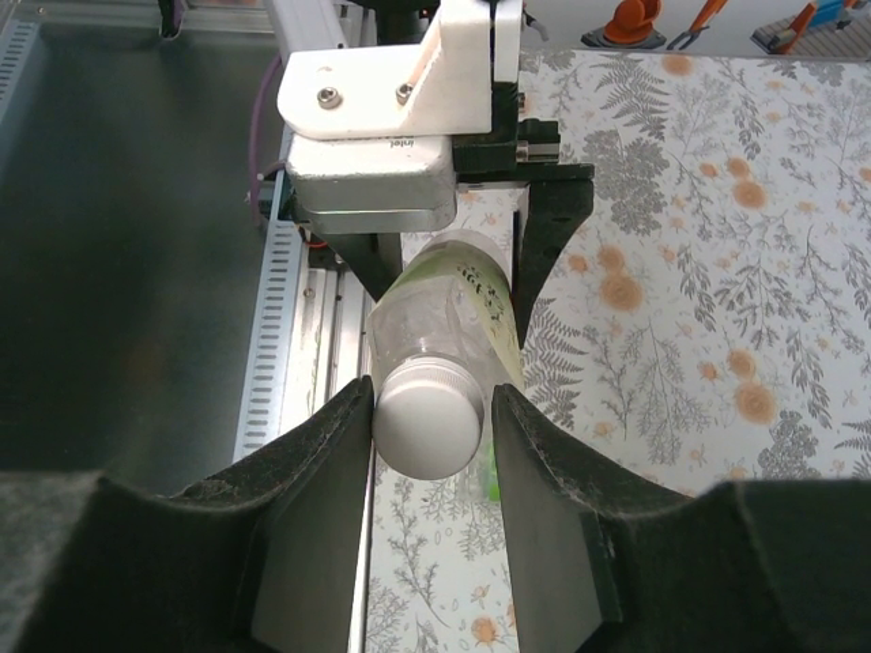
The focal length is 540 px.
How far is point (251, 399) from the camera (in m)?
0.52
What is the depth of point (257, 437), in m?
0.51
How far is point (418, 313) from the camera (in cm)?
17.3
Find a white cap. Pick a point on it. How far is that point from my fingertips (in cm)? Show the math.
Where the fingertips would meet: pixel (431, 393), depth ~ 14.9 cm
White cap: pixel (429, 422), depth ~ 14.0 cm
Forward = object depth - fingertip depth = 14.0 - 14.9 = -0.9 cm
Right of the fingertips ~ -0.1 cm
Down from the fingertips ~ 0.6 cm
Straight-line distance = sqrt(forward**2 + right**2 + down**2) = sqrt((-0.9)**2 + (-0.1)**2 + 0.6**2) = 1.1 cm
